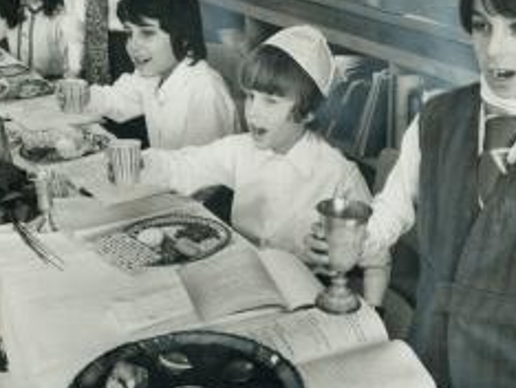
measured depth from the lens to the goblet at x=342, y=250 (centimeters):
174.2
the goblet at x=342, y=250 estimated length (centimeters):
16.2
